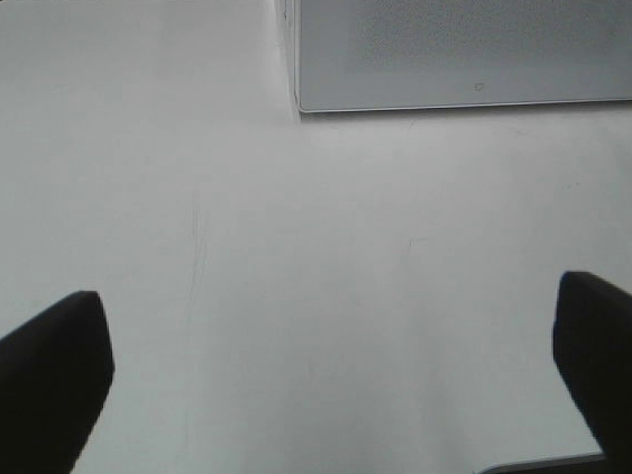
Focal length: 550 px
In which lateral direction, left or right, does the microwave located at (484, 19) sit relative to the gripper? Right.
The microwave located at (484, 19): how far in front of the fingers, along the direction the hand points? 394 mm.
